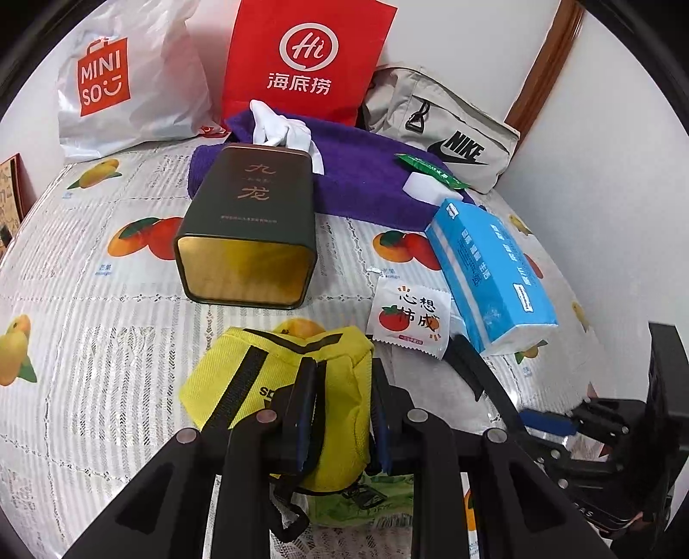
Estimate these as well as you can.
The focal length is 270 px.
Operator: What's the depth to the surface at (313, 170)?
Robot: approx. 26.3 centimetres
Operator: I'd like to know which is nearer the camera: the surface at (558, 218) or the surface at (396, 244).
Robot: the surface at (396, 244)
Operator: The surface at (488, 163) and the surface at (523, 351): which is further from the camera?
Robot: the surface at (488, 163)
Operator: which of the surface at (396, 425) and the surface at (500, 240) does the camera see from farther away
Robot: the surface at (500, 240)
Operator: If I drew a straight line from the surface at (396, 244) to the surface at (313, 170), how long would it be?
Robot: approx. 12.1 centimetres
